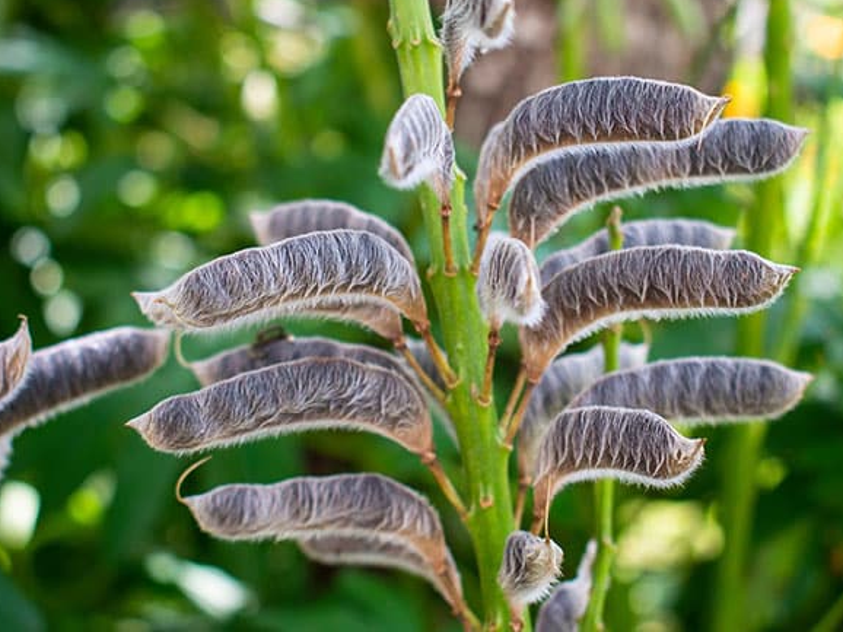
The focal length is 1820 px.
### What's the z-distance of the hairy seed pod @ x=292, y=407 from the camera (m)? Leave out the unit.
0.246

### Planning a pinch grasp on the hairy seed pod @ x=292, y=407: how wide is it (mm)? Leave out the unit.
9

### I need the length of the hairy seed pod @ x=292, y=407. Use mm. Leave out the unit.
40

